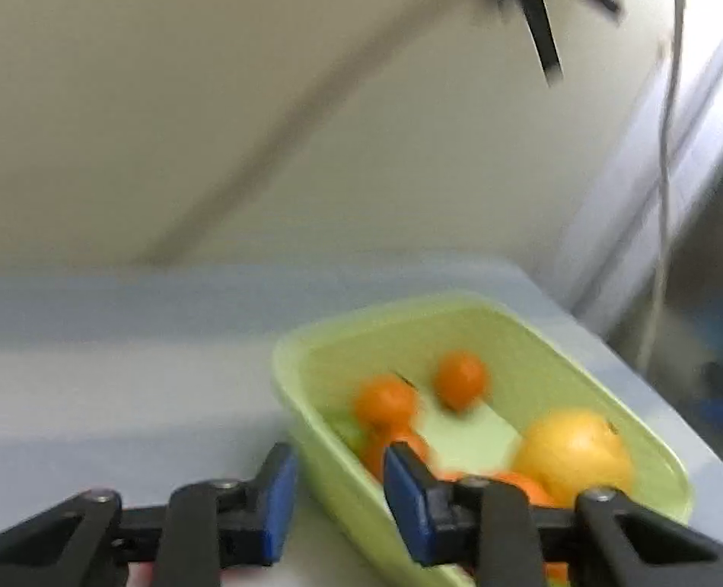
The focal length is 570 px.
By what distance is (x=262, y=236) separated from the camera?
346 millimetres

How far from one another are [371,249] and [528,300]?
0.162m

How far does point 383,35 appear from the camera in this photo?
0.297 m

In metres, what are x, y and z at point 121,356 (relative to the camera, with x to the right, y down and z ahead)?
(-0.126, 0.032, 0.278)

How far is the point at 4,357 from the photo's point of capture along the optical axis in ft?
0.799

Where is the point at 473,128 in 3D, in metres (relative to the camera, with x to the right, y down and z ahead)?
(0.079, -0.116, 0.381)

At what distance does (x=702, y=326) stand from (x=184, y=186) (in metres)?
0.493

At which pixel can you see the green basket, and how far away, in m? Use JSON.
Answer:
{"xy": [336, 491], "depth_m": 0.223}

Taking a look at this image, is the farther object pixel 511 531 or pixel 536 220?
pixel 536 220

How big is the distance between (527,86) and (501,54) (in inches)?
1.63

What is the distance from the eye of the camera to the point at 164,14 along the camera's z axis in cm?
22.8

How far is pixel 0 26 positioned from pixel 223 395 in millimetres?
211

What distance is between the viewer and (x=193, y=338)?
1.016 ft

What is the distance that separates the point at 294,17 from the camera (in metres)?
0.263

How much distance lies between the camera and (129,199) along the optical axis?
0.921ft

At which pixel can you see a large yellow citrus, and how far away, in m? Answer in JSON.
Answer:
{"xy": [575, 453], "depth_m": 0.244}

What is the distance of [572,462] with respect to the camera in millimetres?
242

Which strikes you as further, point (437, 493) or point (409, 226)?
point (409, 226)
